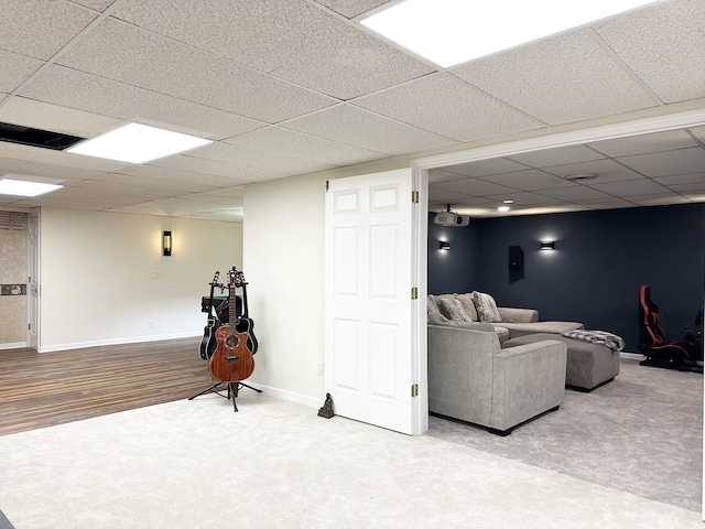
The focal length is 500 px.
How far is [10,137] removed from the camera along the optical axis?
3.49 meters

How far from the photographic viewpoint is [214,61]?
6.96ft

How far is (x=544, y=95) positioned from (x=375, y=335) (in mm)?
2252

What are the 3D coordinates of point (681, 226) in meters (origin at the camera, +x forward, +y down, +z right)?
(7.17, -0.54, 4.71)

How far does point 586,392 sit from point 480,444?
86.9 inches

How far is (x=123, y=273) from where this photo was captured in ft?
27.8

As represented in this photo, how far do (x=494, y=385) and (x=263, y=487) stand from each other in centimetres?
195

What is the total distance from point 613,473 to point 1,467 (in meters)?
3.93

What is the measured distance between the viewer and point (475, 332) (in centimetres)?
411

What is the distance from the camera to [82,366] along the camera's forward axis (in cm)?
657

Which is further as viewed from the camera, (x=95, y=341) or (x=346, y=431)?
(x=95, y=341)

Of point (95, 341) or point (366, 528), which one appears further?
point (95, 341)

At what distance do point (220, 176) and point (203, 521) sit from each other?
3.23 m

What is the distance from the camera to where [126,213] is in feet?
27.6

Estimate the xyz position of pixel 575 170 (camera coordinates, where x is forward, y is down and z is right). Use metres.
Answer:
(4.64, -0.87, 2.07)

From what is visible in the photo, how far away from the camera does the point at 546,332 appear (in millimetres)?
6895

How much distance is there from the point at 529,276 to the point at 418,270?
5469 mm

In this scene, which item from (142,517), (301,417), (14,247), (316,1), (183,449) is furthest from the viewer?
(14,247)

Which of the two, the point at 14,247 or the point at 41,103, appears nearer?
the point at 41,103

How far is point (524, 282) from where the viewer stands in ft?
28.9

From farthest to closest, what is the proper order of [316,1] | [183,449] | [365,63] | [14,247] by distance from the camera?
[14,247], [183,449], [365,63], [316,1]

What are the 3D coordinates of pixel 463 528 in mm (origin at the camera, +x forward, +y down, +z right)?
(2490, 1312, 551)

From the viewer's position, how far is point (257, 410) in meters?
4.55
